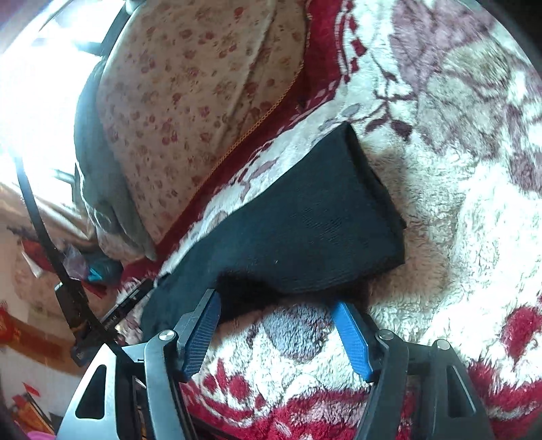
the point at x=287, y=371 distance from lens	13 cm
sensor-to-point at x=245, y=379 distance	15 cm
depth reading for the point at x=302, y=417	11 cm
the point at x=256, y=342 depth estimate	16 cm
